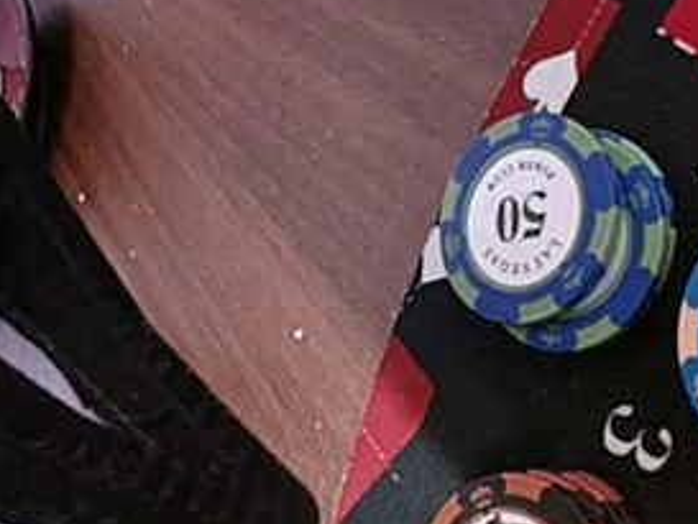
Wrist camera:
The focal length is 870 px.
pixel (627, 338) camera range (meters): 0.151
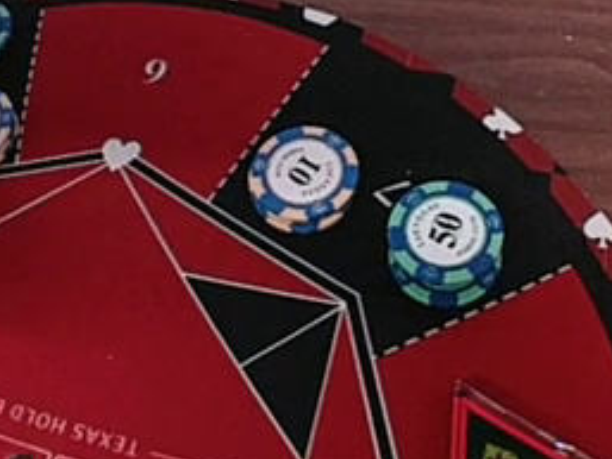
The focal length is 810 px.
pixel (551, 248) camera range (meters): 0.284
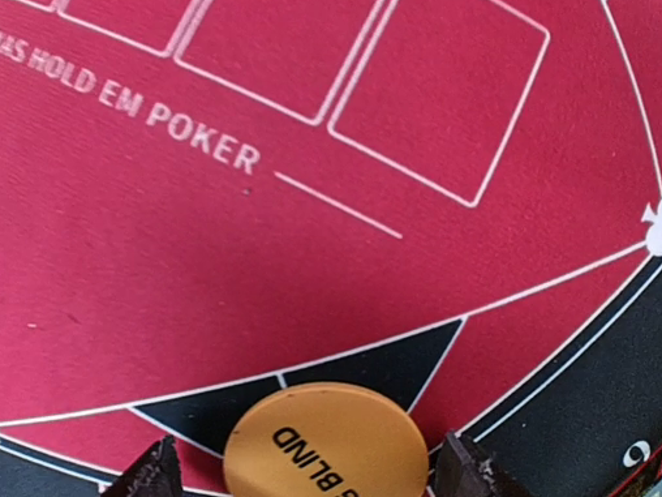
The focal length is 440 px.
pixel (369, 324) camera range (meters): 0.094
